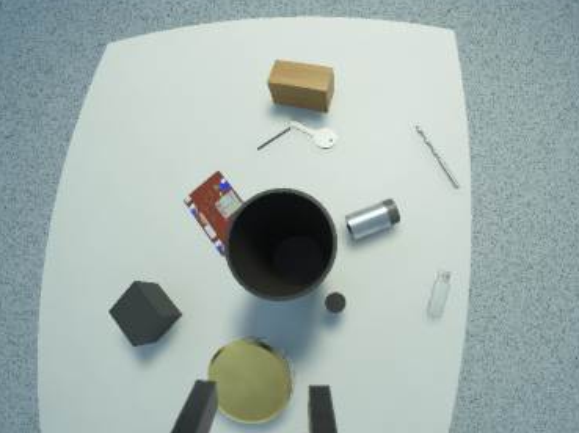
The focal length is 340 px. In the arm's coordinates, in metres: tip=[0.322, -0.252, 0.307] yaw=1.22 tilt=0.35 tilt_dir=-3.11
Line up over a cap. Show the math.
Cap: pixel (335, 302)
Spot straight below the gripper: (312, 333)
Error right in the image ≈ 0.023 m
Error up in the image ≈ 0.033 m
Image right, in the arm's axes = (cos(yaw), sin(yaw)) = (cos(1.22), sin(1.22)) = (0.344, 0.939)
Image up, in the arm's axes = (-sin(yaw), cos(yaw)) = (-0.939, 0.344)
Move = error right × image right + error up × image up = 0.023 × (0.344, 0.939) + 0.033 × (-0.939, 0.344) = (-0.023, 0.033) m
Goal = tip + move = (0.322, -0.252) + (-0.023, 0.033) = (0.299, -0.219) m
Distance to move = √((-0.023)² + 0.033²) = 0.040 m
Lined up already (within 0.02 m)? 0.040 ≥ 0.02, so no
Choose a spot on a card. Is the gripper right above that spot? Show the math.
Card: pixel (214, 207)
Spot straight below the gripper: (312, 333)
Error right in the image ≈ -0.110 m
Error up in the image ≈ 0.131 m
Image right, in the arm's axes = (cos(yaw), sin(yaw)) = (cos(1.22), sin(1.22)) = (0.344, 0.939)
Image up, in the arm's axes = (-sin(yaw), cos(yaw)) = (-0.939, 0.344)
Move = error right × image right + error up × image up = -0.110 × (0.344, 0.939) + 0.131 × (-0.939, 0.344) = (-0.161, -0.058) m
Goal = tip + move = (0.322, -0.252) + (-0.161, -0.058) = (0.161, -0.310) m
Distance to move = √((-0.161)² + (-0.058)²) = 0.171 m
Lined up (within 0.02 m)? 0.171 ≥ 0.02, so no
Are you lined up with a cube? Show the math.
Cube: pixel (145, 312)
Spot straight below the gripper: (312, 333)
Error right in the image ≈ -0.161 m
Error up in the image ≈ 0.016 m
Image right, in the arm's axes = (cos(yaw), sin(yaw)) = (cos(1.22), sin(1.22)) = (0.344, 0.939)
Image up, in the arm's axes = (-sin(yaw), cos(yaw)) = (-0.939, 0.344)
Move = error right × image right + error up × image up = -0.161 × (0.344, 0.939) + 0.016 × (-0.939, 0.344) = (-0.070, -0.146) m
Goal = tip + move = (0.322, -0.252) + (-0.070, -0.146) = (0.252, -0.398) m
Distance to move = √((-0.070)² + (-0.146)²) = 0.162 m
Lined up (within 0.02 m)? 0.162 ≥ 0.02, so no
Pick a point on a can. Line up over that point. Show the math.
Can: pixel (251, 378)
Spot straight below the gripper: (312, 333)
Error right in the image ≈ -0.053 m
Error up in the image ≈ -0.042 m
Image right, in the arm's axes = (cos(yaw), sin(yaw)) = (cos(1.22), sin(1.22)) = (0.344, 0.939)
Image up, in the arm's axes = (-sin(yaw), cos(yaw)) = (-0.939, 0.344)
Move = error right × image right + error up × image up = -0.053 × (0.344, 0.939) + (-0.042) × (-0.939, 0.344) = (0.021, -0.064) m
Goal = tip + move = (0.322, -0.252) + (0.021, -0.064) = (0.343, -0.316) m
Distance to move = √(0.021² + (-0.064)²) = 0.067 m
Lined up already (within 0.02 m)? 0.067 ≥ 0.02, so no
